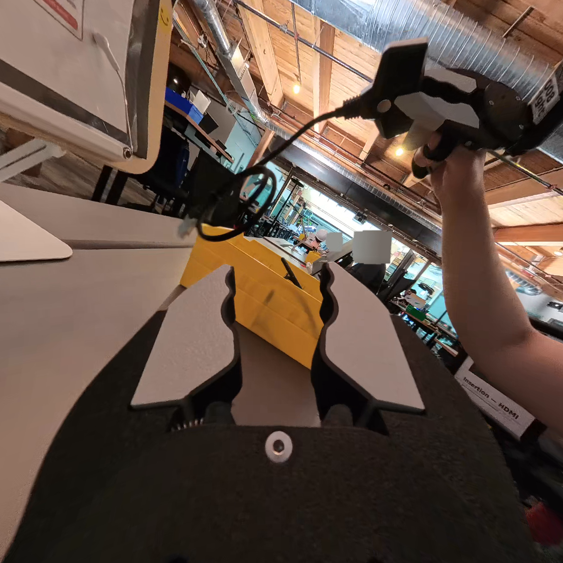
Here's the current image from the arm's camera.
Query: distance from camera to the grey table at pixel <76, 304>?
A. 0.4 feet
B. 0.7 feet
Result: B
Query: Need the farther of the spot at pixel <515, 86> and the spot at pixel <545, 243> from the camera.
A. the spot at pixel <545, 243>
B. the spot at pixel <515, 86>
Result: A
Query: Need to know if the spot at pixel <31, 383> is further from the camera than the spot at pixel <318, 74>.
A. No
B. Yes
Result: A
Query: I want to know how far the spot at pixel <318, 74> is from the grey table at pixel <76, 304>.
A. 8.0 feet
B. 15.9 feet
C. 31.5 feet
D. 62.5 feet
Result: B
